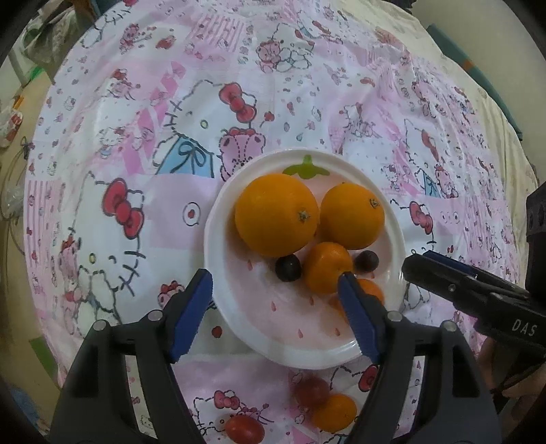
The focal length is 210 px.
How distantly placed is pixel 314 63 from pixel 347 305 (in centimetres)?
31.6

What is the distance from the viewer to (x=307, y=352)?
14.2 cm

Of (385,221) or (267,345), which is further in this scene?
(385,221)

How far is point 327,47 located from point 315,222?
0.345 metres

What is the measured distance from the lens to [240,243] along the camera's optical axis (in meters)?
0.169

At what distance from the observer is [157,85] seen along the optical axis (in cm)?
17.5

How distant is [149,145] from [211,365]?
0.648ft

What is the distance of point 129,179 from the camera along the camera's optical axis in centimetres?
14.2

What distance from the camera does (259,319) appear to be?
0.495 ft

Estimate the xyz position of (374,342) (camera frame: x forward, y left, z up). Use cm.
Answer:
(6.2, -3.7, -4.6)

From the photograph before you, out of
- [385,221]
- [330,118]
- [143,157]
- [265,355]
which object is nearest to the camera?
[265,355]

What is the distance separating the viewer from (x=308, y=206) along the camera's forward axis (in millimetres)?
147

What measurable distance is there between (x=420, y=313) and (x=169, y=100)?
1.235ft

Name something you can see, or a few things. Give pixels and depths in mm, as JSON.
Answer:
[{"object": "white plate", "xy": [218, 239], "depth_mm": 150}]

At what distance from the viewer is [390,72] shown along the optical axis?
0.306 m

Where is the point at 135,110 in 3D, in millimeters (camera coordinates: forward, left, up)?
(156, 138, 109)

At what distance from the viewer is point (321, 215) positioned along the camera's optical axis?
18.2 centimetres

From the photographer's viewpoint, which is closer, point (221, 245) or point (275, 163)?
point (221, 245)
